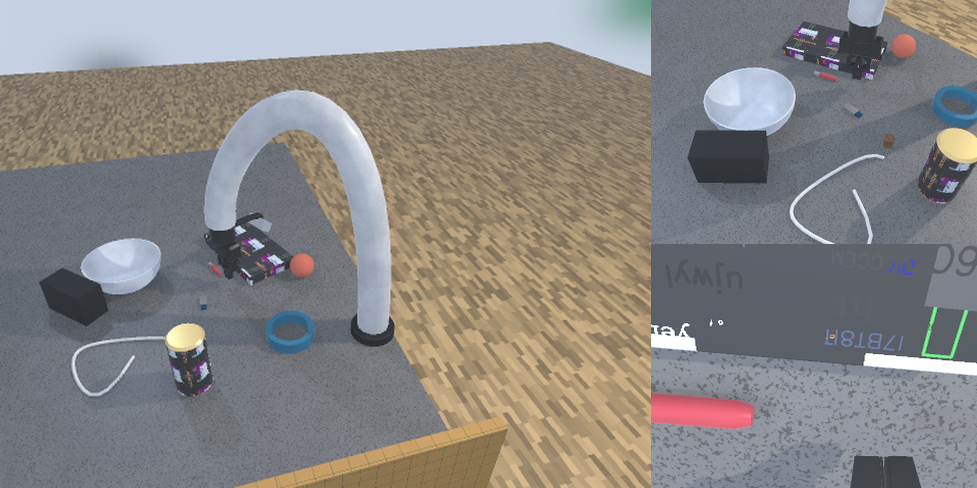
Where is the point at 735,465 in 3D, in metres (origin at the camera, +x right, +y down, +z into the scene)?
(-0.033, 0.043, 0.164)

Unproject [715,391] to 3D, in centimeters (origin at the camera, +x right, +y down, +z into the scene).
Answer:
(-3.6, 1.0, 14.2)

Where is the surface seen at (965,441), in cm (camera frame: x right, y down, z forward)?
(6.2, 3.1, 14.9)

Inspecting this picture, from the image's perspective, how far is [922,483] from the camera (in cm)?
16.4

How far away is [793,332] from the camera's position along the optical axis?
0.321 feet

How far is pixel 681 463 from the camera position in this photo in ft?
0.541

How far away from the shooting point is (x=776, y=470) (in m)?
0.165

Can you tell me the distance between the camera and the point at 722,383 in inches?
5.50

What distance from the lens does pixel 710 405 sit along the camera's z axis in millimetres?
136

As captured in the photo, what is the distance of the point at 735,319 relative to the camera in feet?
0.318

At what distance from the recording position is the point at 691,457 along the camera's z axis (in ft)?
0.533

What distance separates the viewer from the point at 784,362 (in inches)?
5.23
